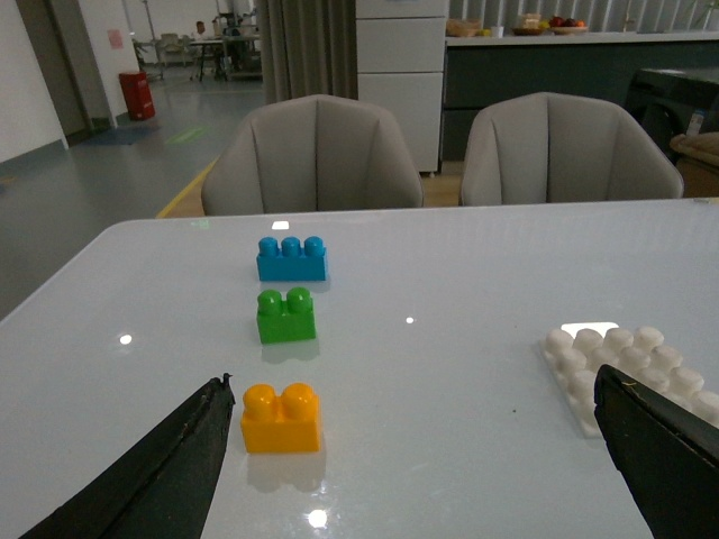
Quick check: width of the yellow block? Answer: 6.5 centimeters
the depth at the yellow block? Answer: 36.8 centimeters
